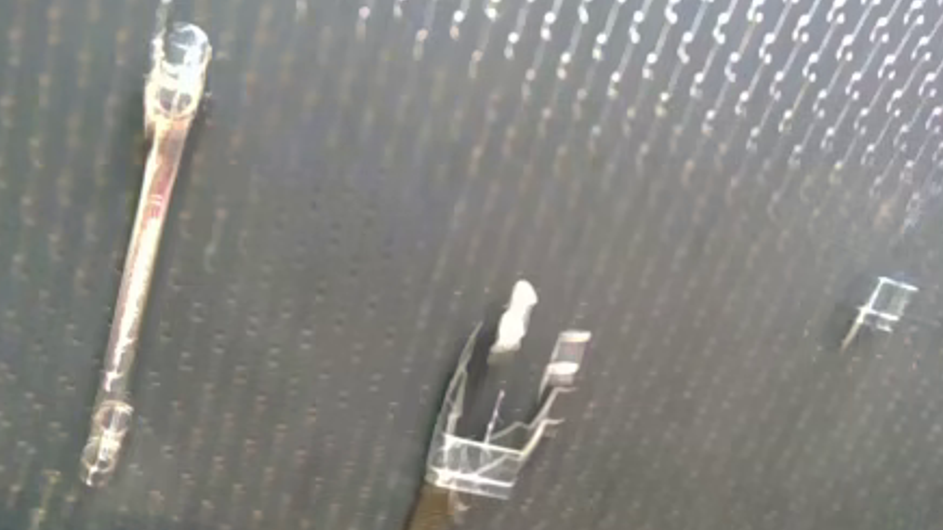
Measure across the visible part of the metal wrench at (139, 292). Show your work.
Physical size: about 21.7 cm
Endpoints: (109, 473), (185, 23)
Apparent size = sqrt((185 - 109)^2 + (473 - 23)^2) = 456 px
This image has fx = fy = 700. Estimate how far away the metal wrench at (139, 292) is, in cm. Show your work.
Depth = focal length * physical size / apparent size = 700 * 21.7 / 456 = 33.3 cm
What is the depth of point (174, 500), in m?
0.366
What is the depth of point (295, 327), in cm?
34.1
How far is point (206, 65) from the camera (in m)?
0.295
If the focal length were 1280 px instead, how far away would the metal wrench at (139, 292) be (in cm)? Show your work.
Depth = focal length * physical size / apparent size = 1280 * 21.7 / 456 = 60.9 cm
